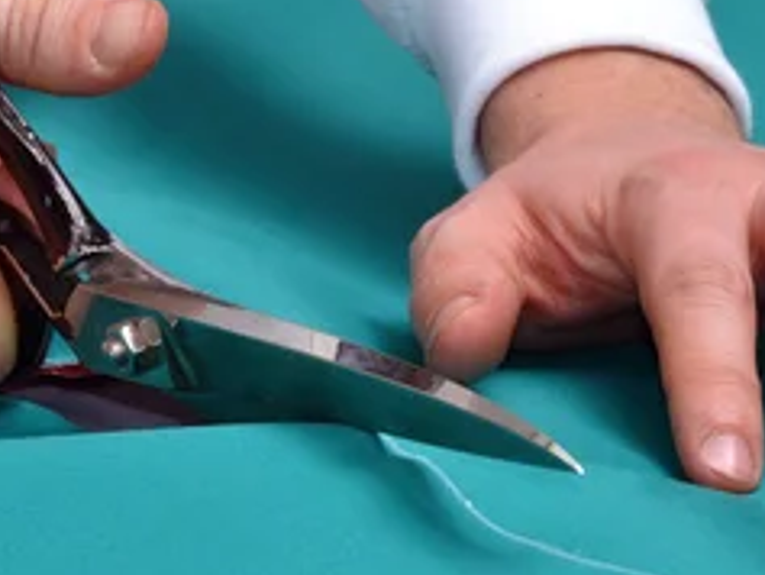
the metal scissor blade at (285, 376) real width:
2.3 cm
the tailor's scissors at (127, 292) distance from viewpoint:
83.2 cm
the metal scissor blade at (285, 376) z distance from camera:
81.7 cm
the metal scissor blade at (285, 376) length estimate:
12.0 cm
